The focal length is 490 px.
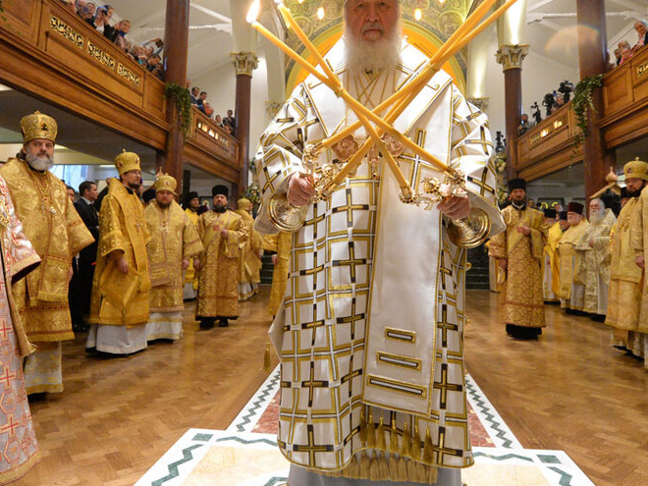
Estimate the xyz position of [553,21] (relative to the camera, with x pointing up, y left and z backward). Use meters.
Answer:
(8.59, -8.82, -17.93)

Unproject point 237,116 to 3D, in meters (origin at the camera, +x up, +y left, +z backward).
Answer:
(3.96, 2.67, -14.72)

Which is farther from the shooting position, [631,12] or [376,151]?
[631,12]

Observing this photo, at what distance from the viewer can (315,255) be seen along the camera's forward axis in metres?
1.91

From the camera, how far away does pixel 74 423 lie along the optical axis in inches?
142

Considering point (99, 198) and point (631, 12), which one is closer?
point (99, 198)

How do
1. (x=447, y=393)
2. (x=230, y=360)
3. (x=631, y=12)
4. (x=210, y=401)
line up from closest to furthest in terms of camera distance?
(x=447, y=393) < (x=210, y=401) < (x=230, y=360) < (x=631, y=12)

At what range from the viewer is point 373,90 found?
6.86ft

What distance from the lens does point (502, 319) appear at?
24.9 feet

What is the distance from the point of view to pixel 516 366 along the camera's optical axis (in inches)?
217

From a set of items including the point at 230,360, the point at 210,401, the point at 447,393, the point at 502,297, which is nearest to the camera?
the point at 447,393

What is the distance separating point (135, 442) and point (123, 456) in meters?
0.20

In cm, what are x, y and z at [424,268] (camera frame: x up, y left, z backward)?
(-8, -37, -182)

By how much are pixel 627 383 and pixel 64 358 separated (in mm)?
5895

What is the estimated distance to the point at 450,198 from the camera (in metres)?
1.65

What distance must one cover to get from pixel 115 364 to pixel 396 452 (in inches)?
174

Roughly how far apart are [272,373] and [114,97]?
5.24 m

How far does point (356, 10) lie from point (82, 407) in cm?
360

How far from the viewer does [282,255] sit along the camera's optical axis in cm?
774

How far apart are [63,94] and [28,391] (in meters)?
4.20

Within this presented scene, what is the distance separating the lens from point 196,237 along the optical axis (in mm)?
7750

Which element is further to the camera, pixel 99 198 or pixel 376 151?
pixel 99 198

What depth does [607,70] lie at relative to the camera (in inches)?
336
